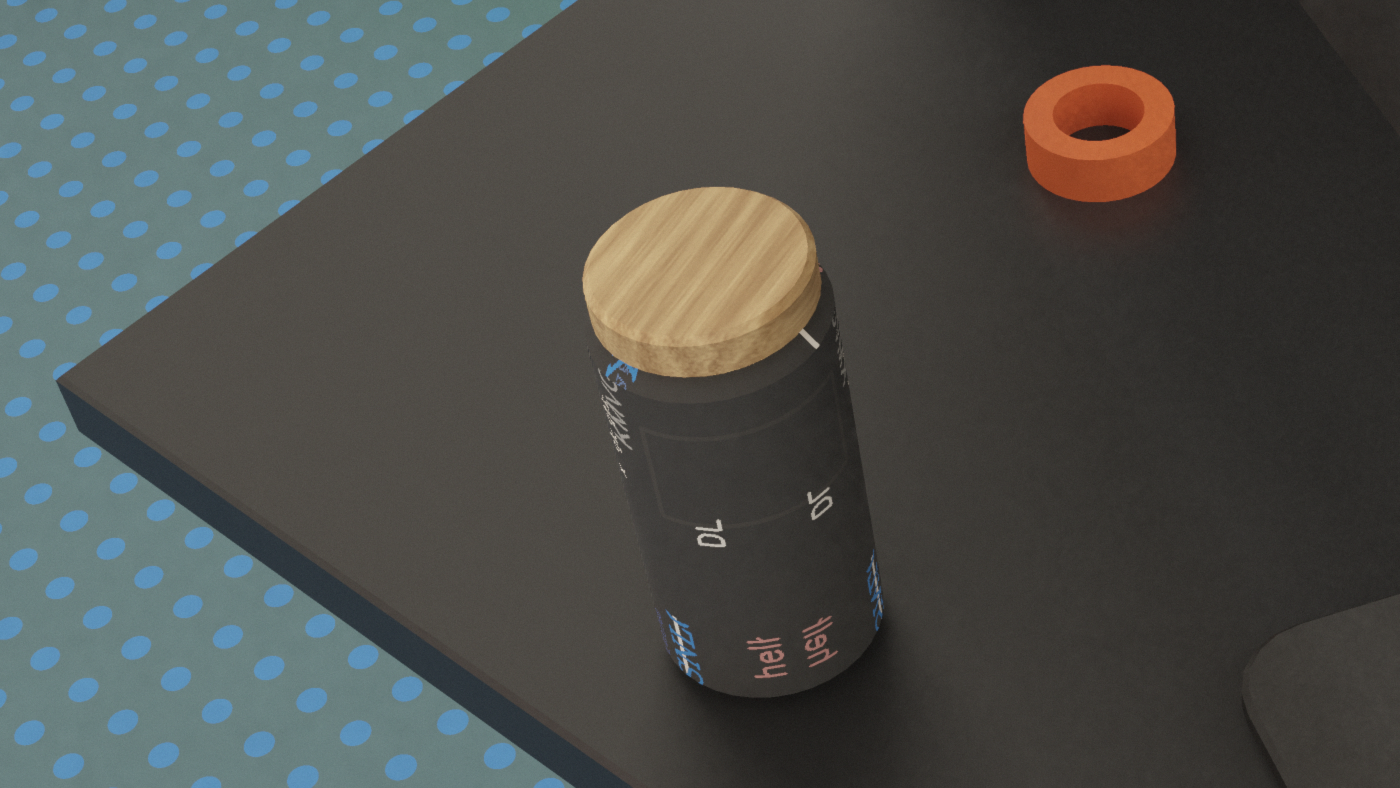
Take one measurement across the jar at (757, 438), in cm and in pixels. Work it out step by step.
True size ≈ 6.6 cm
Opposite edges: (617, 462), (854, 422)
Size in the image = √((854 − 617)² + (462 − 422)²) = 240 px
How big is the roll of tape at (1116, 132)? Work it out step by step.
True size ≈ 5.1 cm
Opposite edges: (1025, 136), (1174, 131)
Size in the image = √((1174 − 1025)² + (136 − 131)²) = 149 px
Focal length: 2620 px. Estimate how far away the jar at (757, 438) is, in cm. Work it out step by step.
Distance from the camera = focal length × true size / size in the image = 2620 × 6.6 / 240 = 72.0 cm
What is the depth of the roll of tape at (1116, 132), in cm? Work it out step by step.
Distance from the camera = focal length × true size / size in the image = 2620 × 5.1 / 149 = 89.7 cm
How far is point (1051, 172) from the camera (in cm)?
91.3
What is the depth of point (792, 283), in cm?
68.4
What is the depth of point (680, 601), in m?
0.753
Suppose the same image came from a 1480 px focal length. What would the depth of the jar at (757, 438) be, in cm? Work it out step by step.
Distance from the camera = focal length × true size / size in the image = 1480 × 6.6 / 240 = 40.7 cm
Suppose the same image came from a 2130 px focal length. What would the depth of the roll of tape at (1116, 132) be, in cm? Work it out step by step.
Distance from the camera = focal length × true size / size in the image = 2130 × 5.1 / 149 = 72.9 cm
